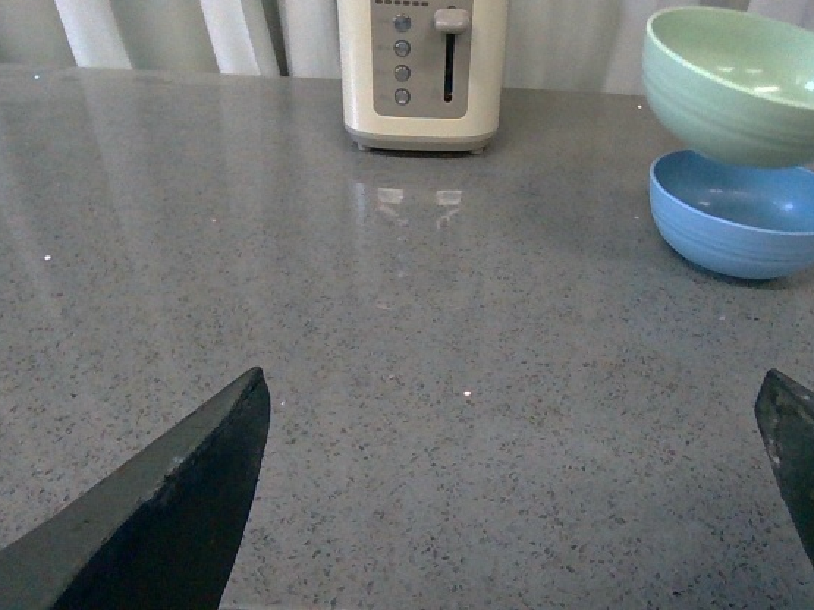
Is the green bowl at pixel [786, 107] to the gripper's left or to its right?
Right, no doubt.

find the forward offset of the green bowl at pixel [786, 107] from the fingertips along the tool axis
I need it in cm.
The green bowl at pixel [786, 107] is 22.5 centimeters ahead.

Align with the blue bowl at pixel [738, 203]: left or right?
The answer is right.

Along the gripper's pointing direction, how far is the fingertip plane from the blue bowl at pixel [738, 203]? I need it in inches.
13.7 inches forward.

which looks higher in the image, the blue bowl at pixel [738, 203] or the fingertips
In the image, the blue bowl at pixel [738, 203] appears higher than the fingertips.

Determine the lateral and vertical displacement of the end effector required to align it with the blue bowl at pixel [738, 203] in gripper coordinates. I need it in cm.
The sideways and vertical offset from the gripper's axis to the blue bowl at pixel [738, 203] is 21.8 centimeters right and 11.8 centimeters down.

